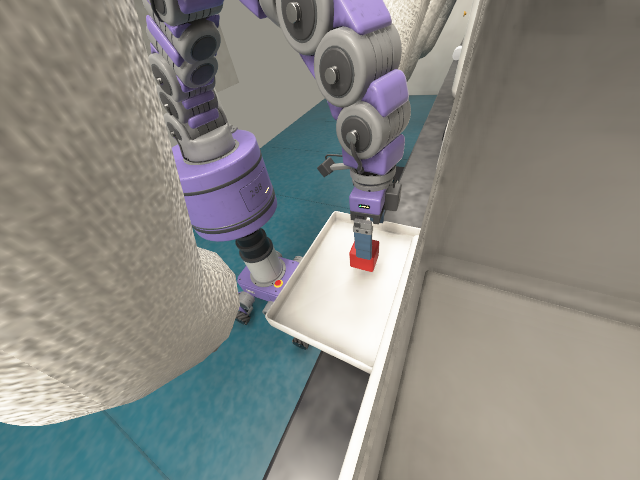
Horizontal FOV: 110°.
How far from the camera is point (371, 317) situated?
0.44 meters

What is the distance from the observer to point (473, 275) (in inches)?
18.50

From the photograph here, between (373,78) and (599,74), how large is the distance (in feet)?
0.75

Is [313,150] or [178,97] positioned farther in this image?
[313,150]

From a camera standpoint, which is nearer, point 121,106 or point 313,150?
point 121,106

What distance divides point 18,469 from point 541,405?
2160 mm

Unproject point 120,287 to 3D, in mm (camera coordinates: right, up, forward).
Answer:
(-113, -27, 128)

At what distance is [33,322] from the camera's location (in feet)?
0.35

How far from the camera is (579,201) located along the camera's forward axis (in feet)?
1.03

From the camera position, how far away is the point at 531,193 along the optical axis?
33.3 cm

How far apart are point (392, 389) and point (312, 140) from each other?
340.3 cm

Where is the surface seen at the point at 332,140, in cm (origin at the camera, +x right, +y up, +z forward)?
(17.7, 140.8, 320.6)

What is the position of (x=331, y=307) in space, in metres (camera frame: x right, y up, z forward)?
(0.024, -0.140, 0.471)

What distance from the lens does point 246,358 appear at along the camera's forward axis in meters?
1.32

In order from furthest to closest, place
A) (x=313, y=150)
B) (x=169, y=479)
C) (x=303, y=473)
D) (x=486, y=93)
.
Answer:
(x=313, y=150)
(x=169, y=479)
(x=303, y=473)
(x=486, y=93)

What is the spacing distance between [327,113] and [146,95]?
4444mm

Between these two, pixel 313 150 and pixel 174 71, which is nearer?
pixel 174 71

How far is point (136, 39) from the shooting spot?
115 mm

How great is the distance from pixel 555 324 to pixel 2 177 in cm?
61.8

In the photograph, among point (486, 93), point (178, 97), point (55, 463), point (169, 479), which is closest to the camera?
point (486, 93)

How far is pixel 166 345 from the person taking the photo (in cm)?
18.8

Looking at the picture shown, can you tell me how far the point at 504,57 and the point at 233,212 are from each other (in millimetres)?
697

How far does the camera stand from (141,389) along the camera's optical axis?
19.7 centimetres
